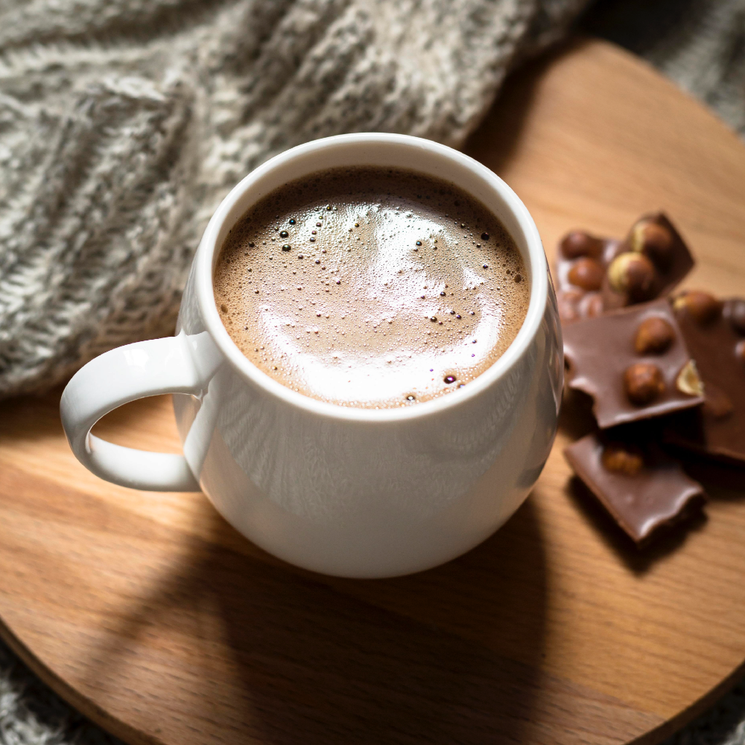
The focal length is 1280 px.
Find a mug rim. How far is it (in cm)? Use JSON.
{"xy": [360, 412], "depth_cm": 27.8}
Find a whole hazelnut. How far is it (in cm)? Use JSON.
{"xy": [699, 306], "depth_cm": 38.1}
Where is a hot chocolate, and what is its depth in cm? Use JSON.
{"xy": [370, 287], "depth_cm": 31.5}
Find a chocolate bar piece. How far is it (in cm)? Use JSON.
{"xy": [632, 363], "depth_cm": 37.0}
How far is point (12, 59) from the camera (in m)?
0.425
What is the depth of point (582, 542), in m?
0.353
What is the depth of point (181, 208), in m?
0.396
